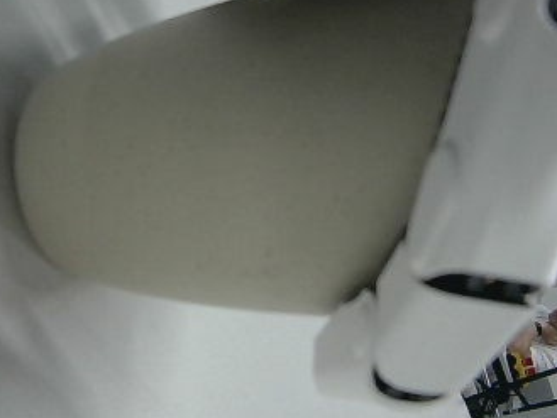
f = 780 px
What's the depth of the cup @ (237, 171) in this frame?
A: 12.3 centimetres
B: 7.1 centimetres
C: 36.9 centimetres
D: 21.3 centimetres
=> A
What's the depth of the surface at (435, 154) in this frame?
A: 20.0 centimetres
B: 9.9 centimetres
=> B
What's the depth of the surface at (7, 363) in this frame?
A: 7.6 centimetres
B: 16.3 centimetres
C: 34.8 centimetres
=> B
What's the depth of the surface at (420, 217) in this frame?
A: 41.1 centimetres
B: 10.2 centimetres
C: 20.5 centimetres
D: 5.1 centimetres
=> B
What's the depth of the surface at (529, 33) in this frame?
A: 8.1 centimetres
B: 1.6 centimetres
C: 2.8 centimetres
D: 4.7 centimetres
=> A
What's the depth of the surface at (336, 102) in this frame?
A: 6.2 centimetres
B: 11.5 centimetres
=> B
